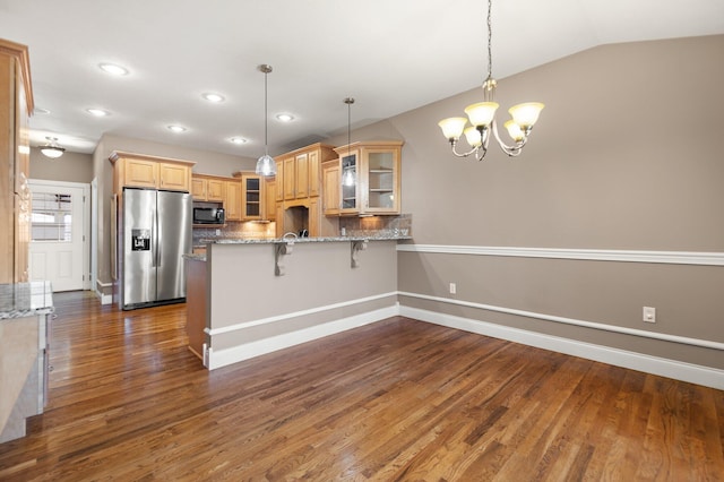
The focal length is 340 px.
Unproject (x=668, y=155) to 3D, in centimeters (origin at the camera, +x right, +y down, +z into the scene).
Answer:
(243, -68, 266)

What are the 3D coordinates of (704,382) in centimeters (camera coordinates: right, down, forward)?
(257, 106, 252)

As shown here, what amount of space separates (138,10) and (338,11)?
1.48m

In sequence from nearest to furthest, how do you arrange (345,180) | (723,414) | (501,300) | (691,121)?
(723,414)
(691,121)
(501,300)
(345,180)

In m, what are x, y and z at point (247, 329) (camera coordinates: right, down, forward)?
(-1.04, 0.80, 3.04)

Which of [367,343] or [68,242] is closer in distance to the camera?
[367,343]

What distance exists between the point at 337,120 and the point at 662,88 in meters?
3.62

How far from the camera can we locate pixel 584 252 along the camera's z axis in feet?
10.1

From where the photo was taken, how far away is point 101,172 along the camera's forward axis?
5645 mm

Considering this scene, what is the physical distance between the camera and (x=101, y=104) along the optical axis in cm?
424

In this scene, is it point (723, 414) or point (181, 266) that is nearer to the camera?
point (723, 414)

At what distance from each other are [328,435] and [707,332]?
2.89 m

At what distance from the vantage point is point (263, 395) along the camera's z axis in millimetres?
2373

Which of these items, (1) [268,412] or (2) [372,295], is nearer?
(1) [268,412]

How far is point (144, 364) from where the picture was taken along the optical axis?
2.90 metres

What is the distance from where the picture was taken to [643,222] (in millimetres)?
2787

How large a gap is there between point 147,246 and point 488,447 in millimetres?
5312

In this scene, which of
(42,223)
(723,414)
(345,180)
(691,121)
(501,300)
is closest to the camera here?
(723,414)

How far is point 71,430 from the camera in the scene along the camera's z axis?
1.95 meters

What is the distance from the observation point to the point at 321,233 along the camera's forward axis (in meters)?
5.41

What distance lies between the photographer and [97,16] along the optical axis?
8.36 feet

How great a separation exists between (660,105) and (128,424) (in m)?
4.42

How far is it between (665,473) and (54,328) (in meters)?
5.64
